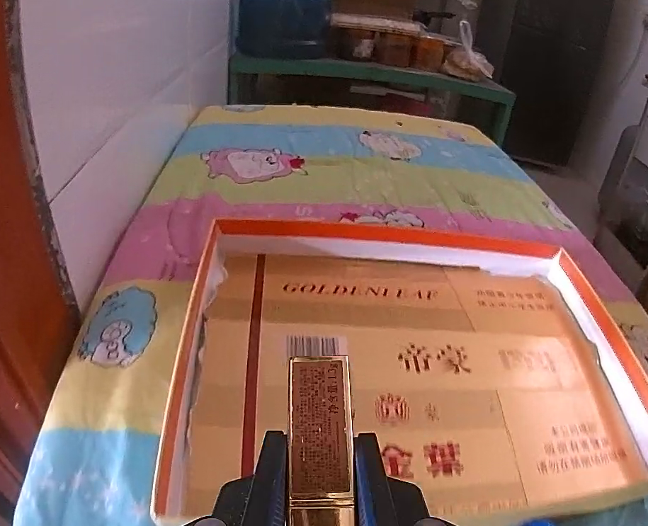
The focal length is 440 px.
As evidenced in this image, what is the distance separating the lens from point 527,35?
1804mm

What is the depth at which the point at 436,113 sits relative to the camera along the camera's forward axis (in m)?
2.212

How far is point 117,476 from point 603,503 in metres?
0.260

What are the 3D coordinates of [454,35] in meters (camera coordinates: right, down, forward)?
(0.666, -1.220, 2.005)

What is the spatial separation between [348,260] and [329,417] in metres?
0.238

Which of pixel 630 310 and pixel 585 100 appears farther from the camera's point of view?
pixel 585 100

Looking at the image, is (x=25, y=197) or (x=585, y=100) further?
(x=585, y=100)

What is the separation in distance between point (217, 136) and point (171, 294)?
0.342 m

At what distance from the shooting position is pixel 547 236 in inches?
17.41

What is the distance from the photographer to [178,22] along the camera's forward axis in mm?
525

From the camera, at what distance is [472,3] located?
6.026ft

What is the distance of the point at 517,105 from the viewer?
2033 millimetres

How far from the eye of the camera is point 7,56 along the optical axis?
0.580ft

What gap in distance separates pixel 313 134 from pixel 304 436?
0.548 metres

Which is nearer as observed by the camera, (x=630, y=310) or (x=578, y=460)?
(x=578, y=460)

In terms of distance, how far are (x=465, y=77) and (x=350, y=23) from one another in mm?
363

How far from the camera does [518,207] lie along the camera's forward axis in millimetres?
494

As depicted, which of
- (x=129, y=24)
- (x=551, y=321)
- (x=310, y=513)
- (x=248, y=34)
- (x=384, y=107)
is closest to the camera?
(x=310, y=513)

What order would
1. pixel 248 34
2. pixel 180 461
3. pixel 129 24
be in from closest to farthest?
pixel 180 461
pixel 129 24
pixel 248 34

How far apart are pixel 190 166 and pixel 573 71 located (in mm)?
2251

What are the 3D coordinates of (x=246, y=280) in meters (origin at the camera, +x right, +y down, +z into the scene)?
(-0.055, 0.012, 0.312)

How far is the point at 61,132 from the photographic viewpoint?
0.257 m

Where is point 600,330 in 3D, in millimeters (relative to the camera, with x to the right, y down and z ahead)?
(216, 44, 289)
